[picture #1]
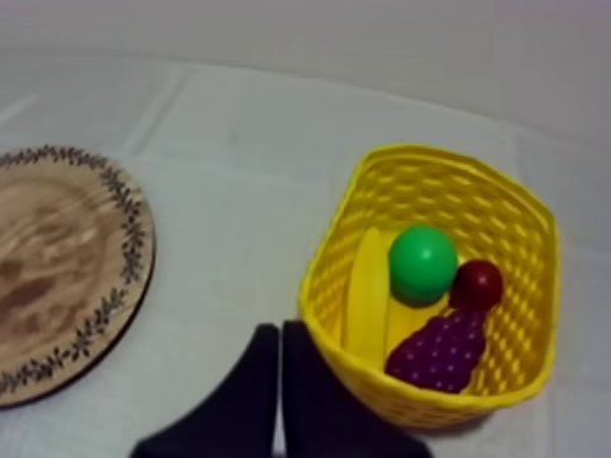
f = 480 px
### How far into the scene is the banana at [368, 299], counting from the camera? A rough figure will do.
355 millimetres

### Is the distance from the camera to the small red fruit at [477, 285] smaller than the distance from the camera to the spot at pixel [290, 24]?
yes

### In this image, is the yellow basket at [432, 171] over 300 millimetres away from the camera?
yes

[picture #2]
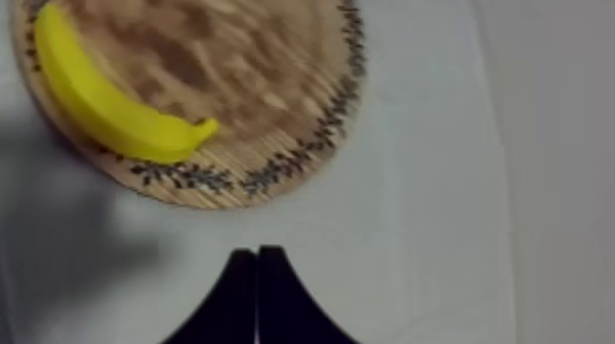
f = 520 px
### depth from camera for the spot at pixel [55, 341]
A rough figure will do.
295 millimetres

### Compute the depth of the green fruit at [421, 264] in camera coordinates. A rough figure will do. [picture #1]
375 millimetres

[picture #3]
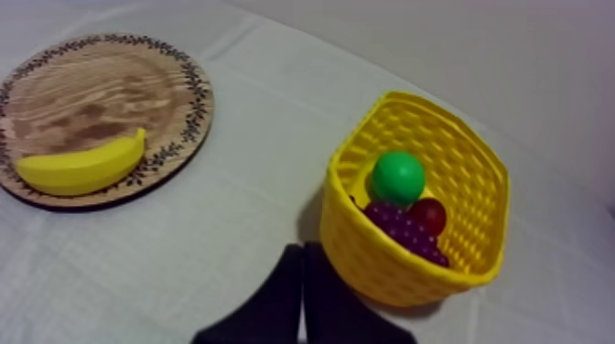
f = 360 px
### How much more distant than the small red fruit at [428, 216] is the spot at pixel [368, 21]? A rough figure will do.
203 millimetres

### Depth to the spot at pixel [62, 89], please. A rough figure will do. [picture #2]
281 millimetres

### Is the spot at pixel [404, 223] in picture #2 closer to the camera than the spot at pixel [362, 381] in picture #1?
no

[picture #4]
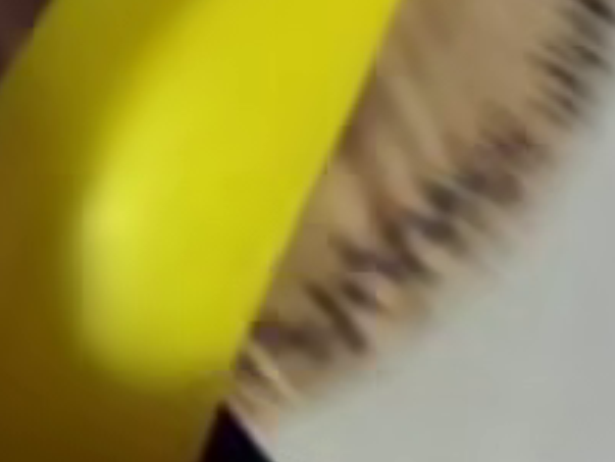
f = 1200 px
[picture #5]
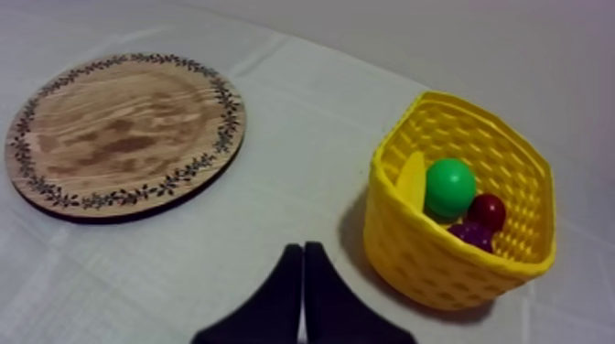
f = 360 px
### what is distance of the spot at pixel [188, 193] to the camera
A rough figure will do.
321 millimetres

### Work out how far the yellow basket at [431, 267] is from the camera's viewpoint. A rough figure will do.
249 millimetres

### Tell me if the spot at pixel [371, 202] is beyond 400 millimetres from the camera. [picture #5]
no

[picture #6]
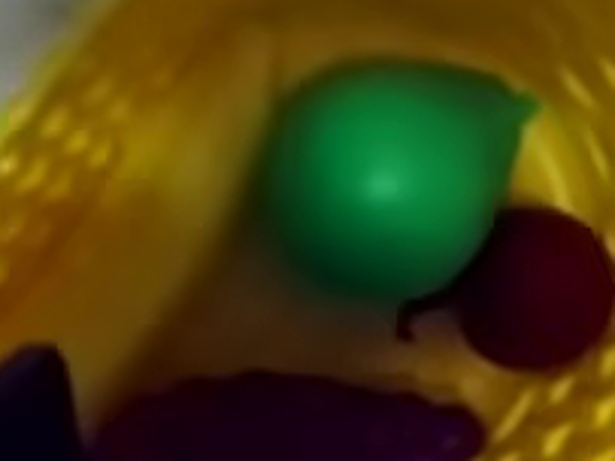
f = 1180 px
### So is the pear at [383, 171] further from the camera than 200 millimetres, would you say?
yes

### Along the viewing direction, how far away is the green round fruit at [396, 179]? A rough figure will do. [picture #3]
379 millimetres

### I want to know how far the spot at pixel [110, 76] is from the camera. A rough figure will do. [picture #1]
568 millimetres

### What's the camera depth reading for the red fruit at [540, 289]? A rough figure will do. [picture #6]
308 millimetres

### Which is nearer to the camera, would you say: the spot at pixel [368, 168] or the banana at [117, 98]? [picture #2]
the banana at [117, 98]

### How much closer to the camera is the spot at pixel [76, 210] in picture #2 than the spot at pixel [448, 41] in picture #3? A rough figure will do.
238 millimetres

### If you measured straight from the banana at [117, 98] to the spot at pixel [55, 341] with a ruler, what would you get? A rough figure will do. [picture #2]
164 millimetres

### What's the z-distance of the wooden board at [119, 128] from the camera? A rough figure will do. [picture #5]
358 millimetres

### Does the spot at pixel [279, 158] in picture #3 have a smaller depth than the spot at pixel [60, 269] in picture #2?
no

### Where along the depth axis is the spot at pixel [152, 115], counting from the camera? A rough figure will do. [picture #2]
310 millimetres

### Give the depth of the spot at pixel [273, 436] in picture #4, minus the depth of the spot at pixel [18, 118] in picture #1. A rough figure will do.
-219 millimetres

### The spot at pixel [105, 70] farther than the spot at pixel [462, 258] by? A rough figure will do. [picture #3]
54 millimetres

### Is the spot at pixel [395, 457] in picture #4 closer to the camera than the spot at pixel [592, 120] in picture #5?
yes

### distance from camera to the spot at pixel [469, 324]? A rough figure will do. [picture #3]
345 millimetres

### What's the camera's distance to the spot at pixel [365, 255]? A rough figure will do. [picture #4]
271 millimetres

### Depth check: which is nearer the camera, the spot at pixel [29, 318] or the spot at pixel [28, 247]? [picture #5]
the spot at pixel [29, 318]

